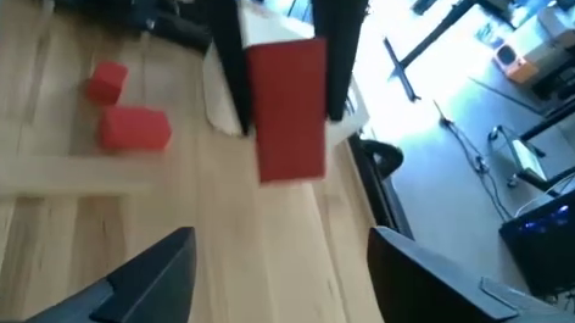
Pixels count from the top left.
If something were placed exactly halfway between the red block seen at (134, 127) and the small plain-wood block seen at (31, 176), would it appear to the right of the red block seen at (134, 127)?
No
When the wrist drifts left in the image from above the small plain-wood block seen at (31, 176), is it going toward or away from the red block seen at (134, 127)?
Away from
